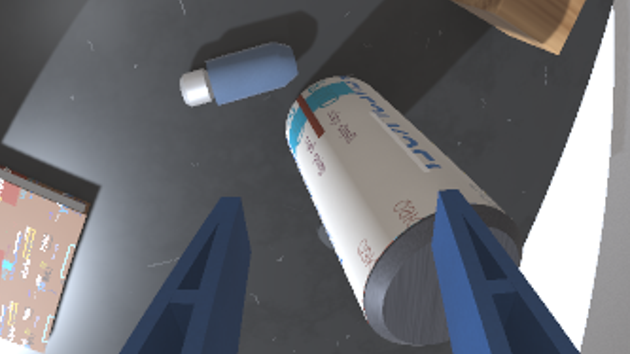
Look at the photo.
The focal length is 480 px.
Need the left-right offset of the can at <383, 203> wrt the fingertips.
Right 1.3 centimeters

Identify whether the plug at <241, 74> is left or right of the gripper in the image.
Left

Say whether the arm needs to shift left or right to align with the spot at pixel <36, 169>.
Left

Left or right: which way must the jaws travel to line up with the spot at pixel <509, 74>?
Right

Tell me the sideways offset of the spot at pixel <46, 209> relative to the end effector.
Left 14.7 centimeters

